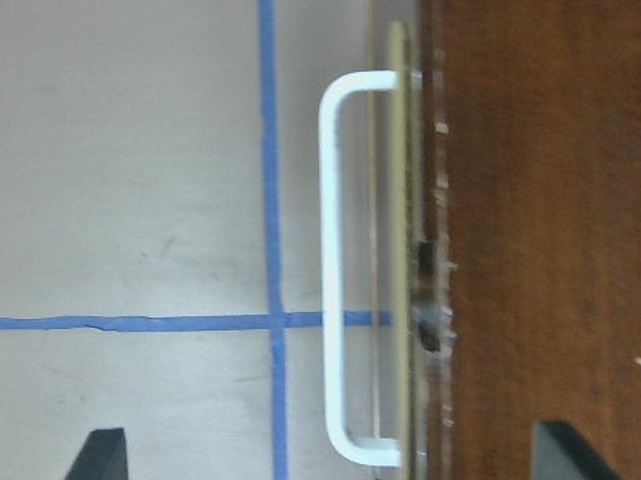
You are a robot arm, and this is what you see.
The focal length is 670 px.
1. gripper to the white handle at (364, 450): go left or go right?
right
